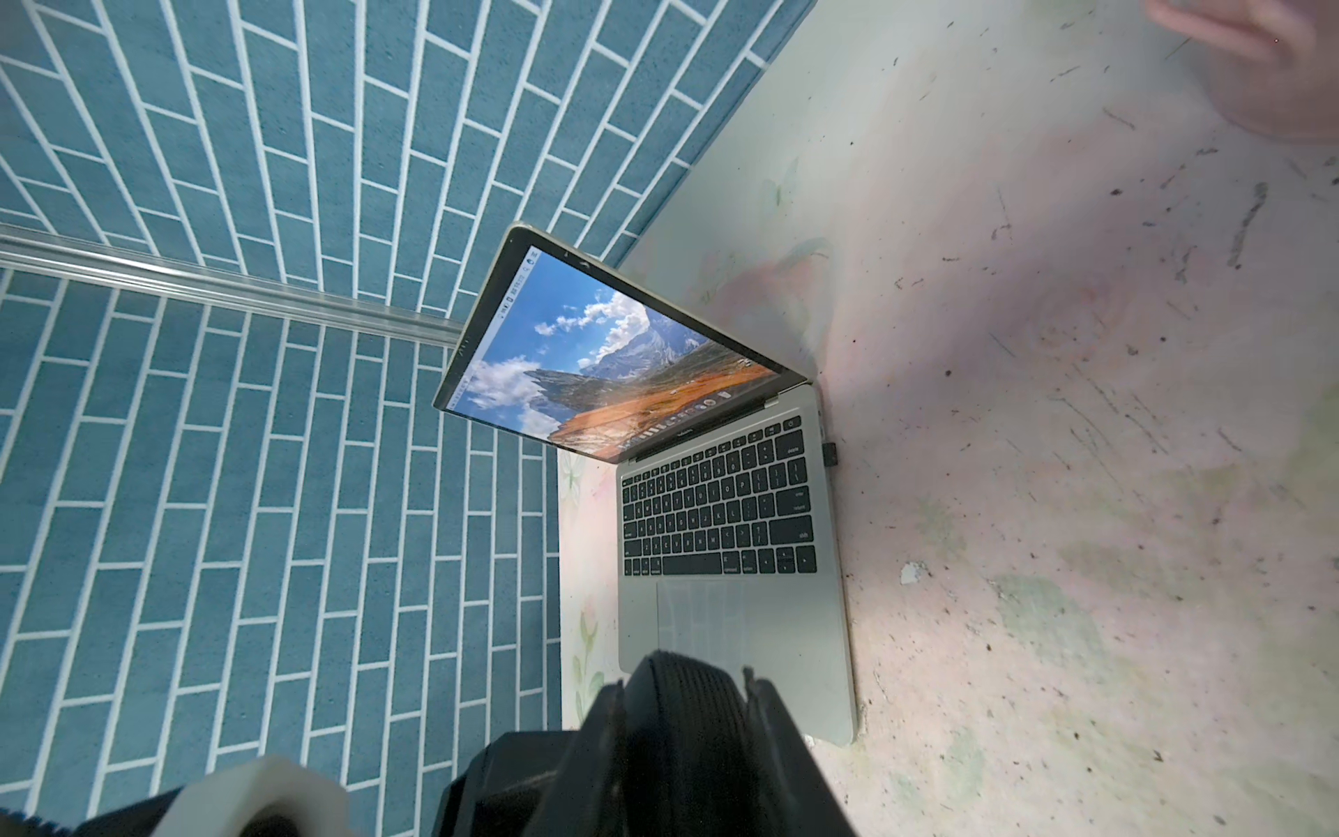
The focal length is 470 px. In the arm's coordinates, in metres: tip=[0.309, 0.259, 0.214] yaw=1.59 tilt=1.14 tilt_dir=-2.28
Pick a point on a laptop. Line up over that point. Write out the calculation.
Laptop: pixel (725, 520)
Where the gripper would land: (681, 701)
Gap right in the image ≈ -0.230 m (as if seen from straight overhead; perspective puts the point's pixel right of the landing spot)
Gap up in the image ≈ 0.039 m
Image right, in the arm's axes = (cos(yaw), sin(yaw)) = (cos(1.59), sin(1.59)) = (-0.019, 1.000)
Image up, in the arm's axes = (-sin(yaw), cos(yaw)) = (-1.000, -0.019)
Move = gap right · image right + gap up · image up = -0.230 · (-0.019, 1.000) + 0.039 · (-1.000, -0.019) = (-0.035, -0.231) m
Goal = tip + move = (0.309, 0.259) + (-0.035, -0.231) = (0.274, 0.028) m
Distance to move = √((-0.035)² + (-0.231)²) = 0.234 m
Lined up before the move (within 0.02 m)? 0.234 ≥ 0.02, so no
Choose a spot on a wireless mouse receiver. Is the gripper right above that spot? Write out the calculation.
Wireless mouse receiver: pixel (830, 452)
Where the gripper would land: (681, 701)
Gap right in the image ≈ -0.123 m (as if seen from straight overhead; perspective puts the point's pixel right of the landing spot)
Gap up in the image ≈ 0.080 m
Image right, in the arm's axes = (cos(yaw), sin(yaw)) = (cos(1.59), sin(1.59)) = (-0.019, 1.000)
Image up, in the arm's axes = (-sin(yaw), cos(yaw)) = (-1.000, -0.019)
Move = gap right · image right + gap up · image up = -0.123 · (-0.019, 1.000) + 0.080 · (-1.000, -0.019) = (-0.078, -0.125) m
Goal = tip + move = (0.309, 0.259) + (-0.078, -0.125) = (0.231, 0.134) m
Distance to move = √((-0.078)² + (-0.125)²) = 0.147 m
Lined up (within 0.02 m)? 0.147 ≥ 0.02, so no
